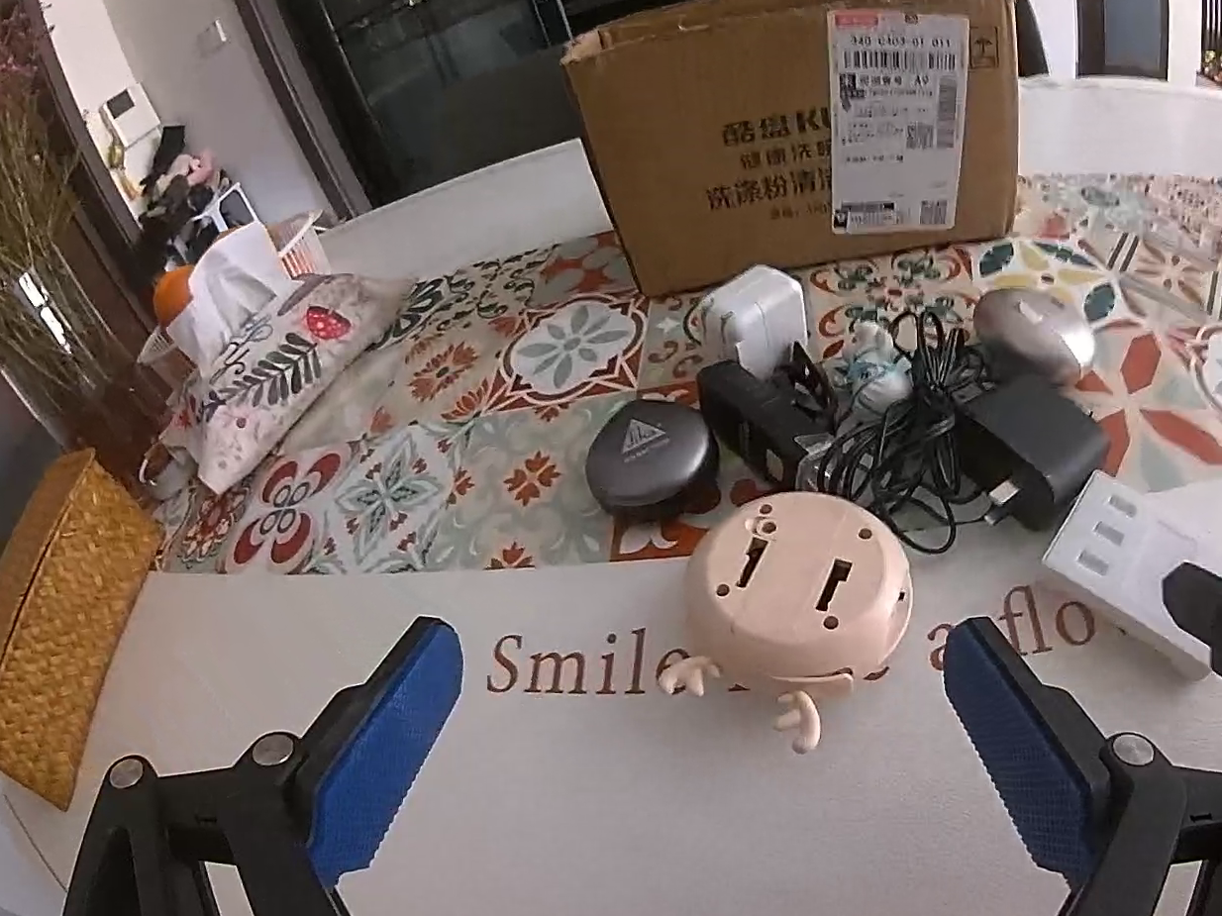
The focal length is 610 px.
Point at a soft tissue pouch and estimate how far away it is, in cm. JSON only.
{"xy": [264, 365], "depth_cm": 34.6}
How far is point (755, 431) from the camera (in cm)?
23.3
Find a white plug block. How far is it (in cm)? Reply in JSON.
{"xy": [760, 316], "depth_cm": 25.6}
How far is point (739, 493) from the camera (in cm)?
24.6
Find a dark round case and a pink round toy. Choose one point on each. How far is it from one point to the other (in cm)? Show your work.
Dark round case: at (651, 455), depth ≈ 23.3 cm
Pink round toy: at (799, 583), depth ≈ 17.4 cm
Difference across the image ≈ 6.1 cm
Depth difference = 23.3 − 17.4 = 5.9 cm
Distance = √(difference across the image² + depth difference²) = √(6.1² + 5.9²) = 8.5 cm
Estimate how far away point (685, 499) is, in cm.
23.2
